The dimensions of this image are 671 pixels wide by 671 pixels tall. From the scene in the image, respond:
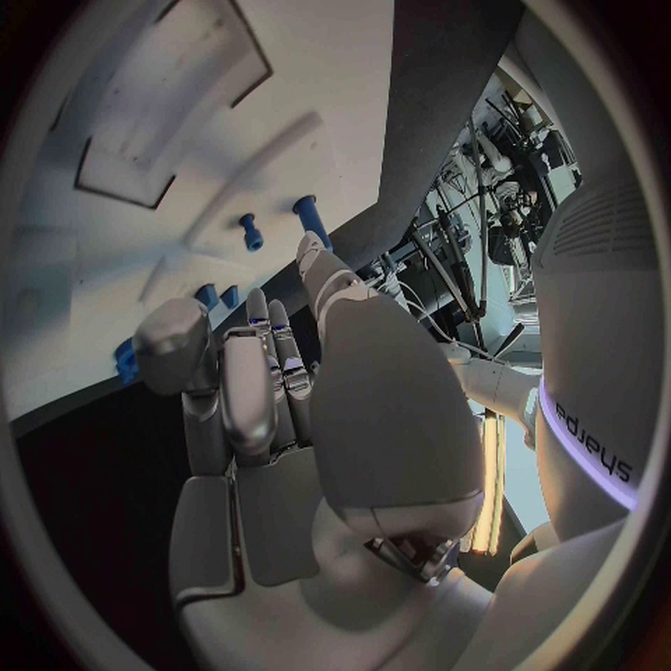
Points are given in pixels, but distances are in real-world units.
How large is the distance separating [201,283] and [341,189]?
15.7cm

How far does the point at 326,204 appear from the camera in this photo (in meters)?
0.17

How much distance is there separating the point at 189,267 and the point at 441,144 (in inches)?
11.44

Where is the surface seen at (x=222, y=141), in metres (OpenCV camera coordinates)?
(-0.053, -0.077, 0.065)

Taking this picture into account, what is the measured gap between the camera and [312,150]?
0.10 metres

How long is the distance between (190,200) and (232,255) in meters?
0.07

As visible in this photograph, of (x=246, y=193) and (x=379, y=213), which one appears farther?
(x=379, y=213)

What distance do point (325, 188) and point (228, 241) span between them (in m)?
0.09

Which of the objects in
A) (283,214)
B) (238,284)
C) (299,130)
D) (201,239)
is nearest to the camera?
(299,130)

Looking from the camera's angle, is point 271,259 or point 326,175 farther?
point 271,259

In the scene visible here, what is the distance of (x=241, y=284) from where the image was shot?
214 mm

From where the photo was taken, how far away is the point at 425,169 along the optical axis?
20.6 centimetres

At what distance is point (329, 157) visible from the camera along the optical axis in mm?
116

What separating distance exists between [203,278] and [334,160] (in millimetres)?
145

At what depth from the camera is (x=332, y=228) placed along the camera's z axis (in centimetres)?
23.7

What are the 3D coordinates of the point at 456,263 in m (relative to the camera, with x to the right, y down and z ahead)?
(0.469, -0.211, 0.588)

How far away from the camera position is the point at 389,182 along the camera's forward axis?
0.20 meters

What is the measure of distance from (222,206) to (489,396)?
530 mm

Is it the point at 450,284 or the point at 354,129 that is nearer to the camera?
the point at 354,129

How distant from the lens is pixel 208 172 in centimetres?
7.5

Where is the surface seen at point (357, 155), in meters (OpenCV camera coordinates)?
(0.023, -0.122, 0.131)

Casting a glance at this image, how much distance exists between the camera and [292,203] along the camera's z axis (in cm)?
13.9

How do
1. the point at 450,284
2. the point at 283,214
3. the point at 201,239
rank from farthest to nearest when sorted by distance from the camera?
the point at 450,284, the point at 283,214, the point at 201,239
